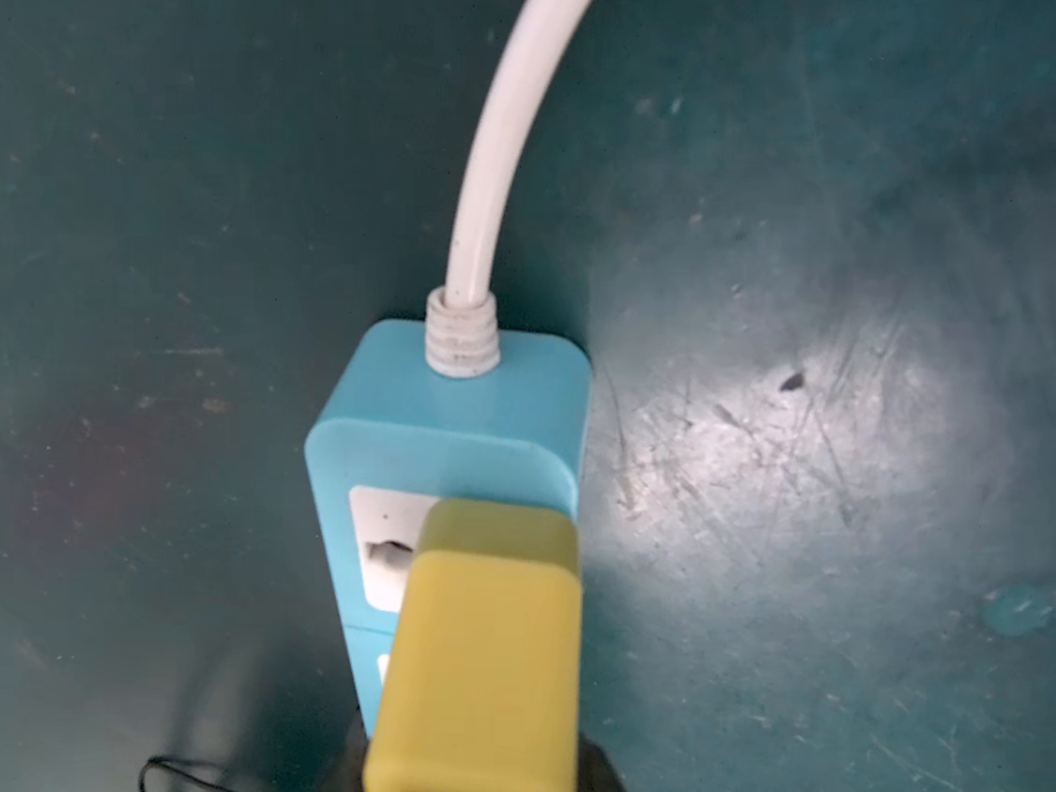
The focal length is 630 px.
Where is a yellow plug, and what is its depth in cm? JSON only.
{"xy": [475, 739], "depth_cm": 7.1}
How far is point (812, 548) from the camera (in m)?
0.137
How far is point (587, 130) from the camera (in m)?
0.103
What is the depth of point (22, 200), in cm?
14.1
